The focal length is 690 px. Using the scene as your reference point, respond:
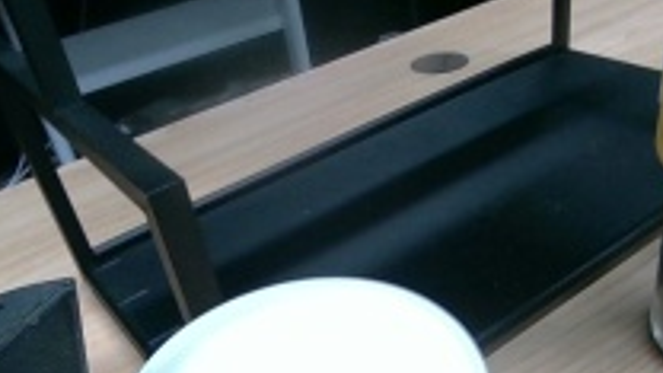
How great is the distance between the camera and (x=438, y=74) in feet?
1.88

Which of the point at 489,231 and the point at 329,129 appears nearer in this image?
the point at 489,231

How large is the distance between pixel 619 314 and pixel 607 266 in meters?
0.03

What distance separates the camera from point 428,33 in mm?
663

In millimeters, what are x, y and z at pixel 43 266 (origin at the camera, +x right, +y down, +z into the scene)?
(-167, 47, 405)

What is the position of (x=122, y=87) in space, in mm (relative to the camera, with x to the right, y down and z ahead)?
(-629, -293, 2162)

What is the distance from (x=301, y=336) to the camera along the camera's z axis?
111 millimetres

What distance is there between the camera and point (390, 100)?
0.54m

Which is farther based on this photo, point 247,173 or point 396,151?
point 247,173

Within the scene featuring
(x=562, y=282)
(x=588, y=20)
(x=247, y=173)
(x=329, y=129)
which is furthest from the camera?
(x=588, y=20)

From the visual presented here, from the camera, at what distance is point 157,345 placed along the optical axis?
310mm

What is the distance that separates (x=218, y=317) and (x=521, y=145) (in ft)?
1.11

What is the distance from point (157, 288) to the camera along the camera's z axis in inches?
13.54

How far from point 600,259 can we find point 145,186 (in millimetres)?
223

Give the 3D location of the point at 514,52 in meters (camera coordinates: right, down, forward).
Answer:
(0.155, -0.111, 0.593)

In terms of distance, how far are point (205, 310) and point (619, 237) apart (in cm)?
22.3

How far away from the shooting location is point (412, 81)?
57.1 centimetres

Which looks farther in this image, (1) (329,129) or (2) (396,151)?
(1) (329,129)

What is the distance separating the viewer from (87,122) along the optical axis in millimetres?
207

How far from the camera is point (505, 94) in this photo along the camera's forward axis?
48.8 centimetres

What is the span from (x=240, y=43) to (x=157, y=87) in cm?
30.9

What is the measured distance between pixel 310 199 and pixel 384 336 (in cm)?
29.4

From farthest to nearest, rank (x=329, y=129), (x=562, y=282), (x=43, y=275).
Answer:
(x=329, y=129), (x=43, y=275), (x=562, y=282)
